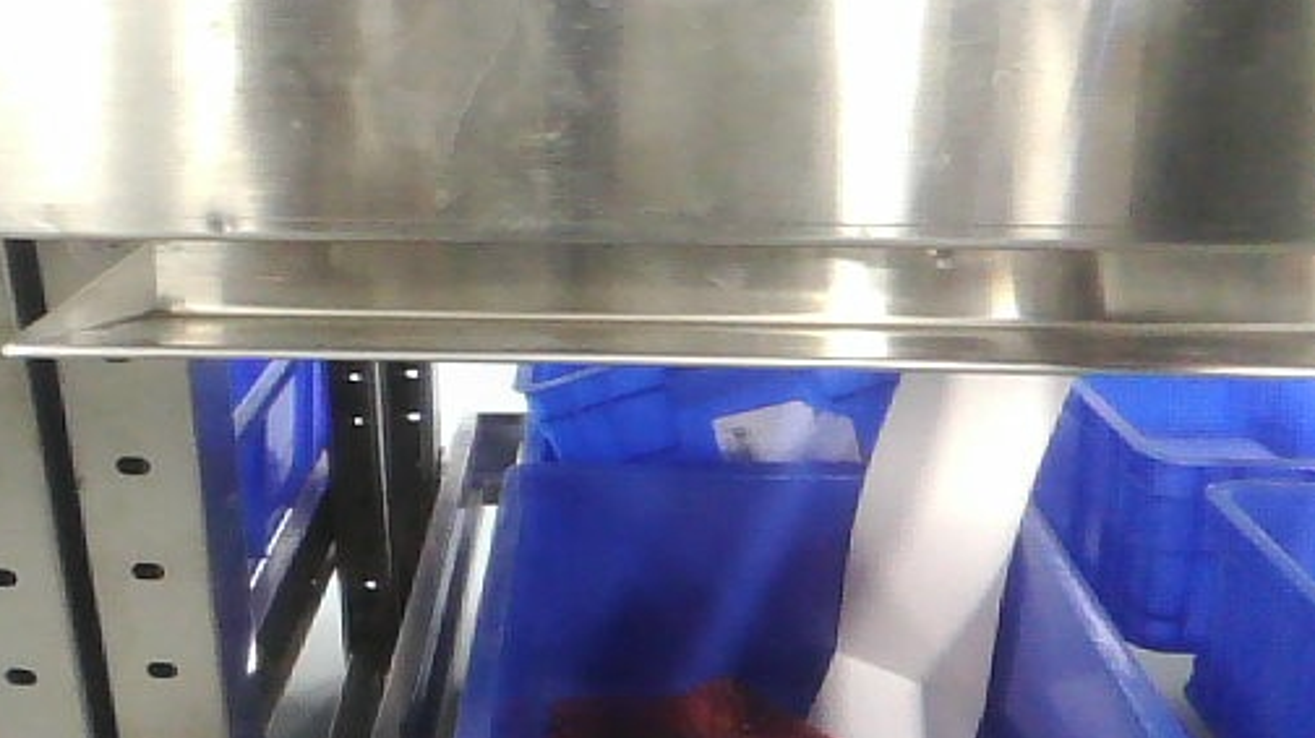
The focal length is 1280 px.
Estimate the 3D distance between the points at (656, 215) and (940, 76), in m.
0.070
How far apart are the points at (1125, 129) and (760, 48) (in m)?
0.084
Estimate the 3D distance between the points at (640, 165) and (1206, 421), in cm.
125.3
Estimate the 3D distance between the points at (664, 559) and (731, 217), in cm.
66.0
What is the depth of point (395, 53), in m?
0.296
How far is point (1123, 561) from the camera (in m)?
1.001
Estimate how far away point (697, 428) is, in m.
0.948
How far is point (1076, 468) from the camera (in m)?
1.101
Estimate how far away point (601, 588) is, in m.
0.936
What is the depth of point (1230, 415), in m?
1.330
